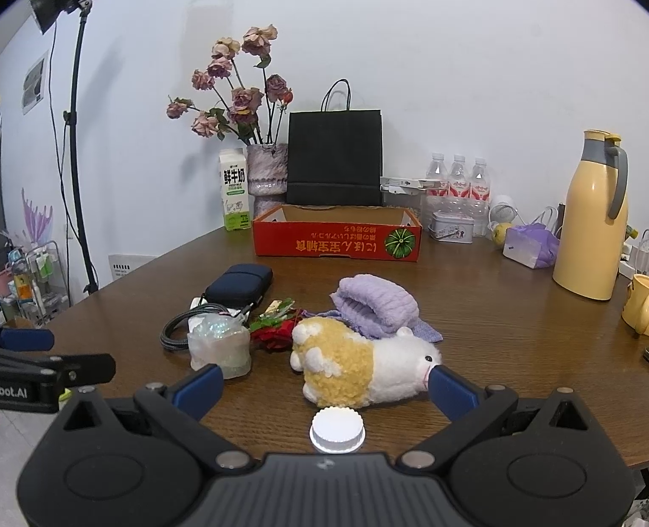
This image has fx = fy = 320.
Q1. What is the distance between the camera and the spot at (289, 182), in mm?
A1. 845 mm

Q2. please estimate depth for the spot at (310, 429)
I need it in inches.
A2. 8.7 in

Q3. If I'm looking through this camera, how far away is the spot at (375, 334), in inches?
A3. 12.9 in

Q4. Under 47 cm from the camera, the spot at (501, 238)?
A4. nope

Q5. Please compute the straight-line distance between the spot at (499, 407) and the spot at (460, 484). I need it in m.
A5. 0.035 m

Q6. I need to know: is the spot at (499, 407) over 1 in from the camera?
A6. yep

